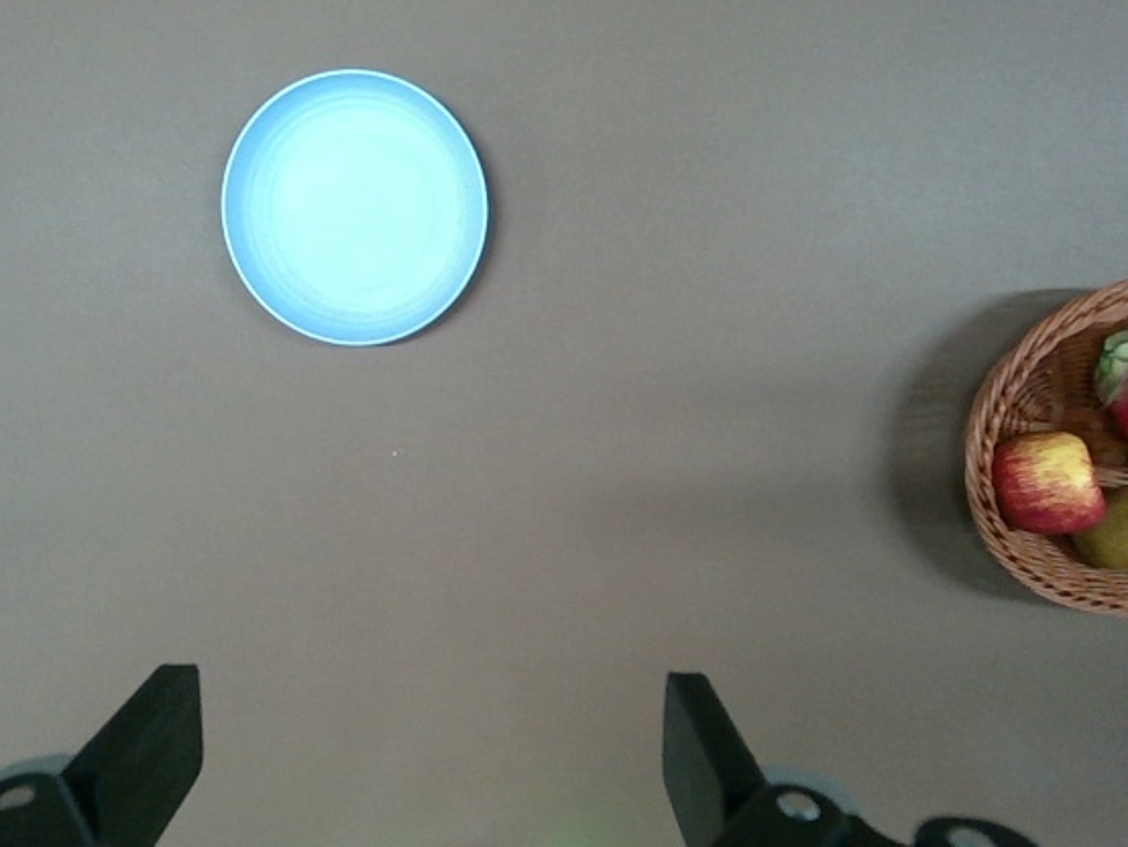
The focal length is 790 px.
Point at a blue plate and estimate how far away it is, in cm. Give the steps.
Position in the image: (357, 208)
Endpoints: (355, 70), (355, 345)
Size in the image = 345 - 70 = 275 px
Actual size ≈ 20.1 cm
Distance = focal length × actual size / size in the image = 790 × 20.1 / 275 = 57.7 cm
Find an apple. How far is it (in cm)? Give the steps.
Position in the image: (1043, 473)
Endpoints: (1034, 434), (1059, 533)
Size in the image = √((1059 - 1034)² + (533 - 434)²) = 102 px
Actual size ≈ 7.0 cm
Distance = focal length × actual size / size in the image = 790 × 7.0 / 102 = 54.2 cm
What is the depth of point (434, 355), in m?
0.623
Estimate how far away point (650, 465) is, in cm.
63.0
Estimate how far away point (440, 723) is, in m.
0.675
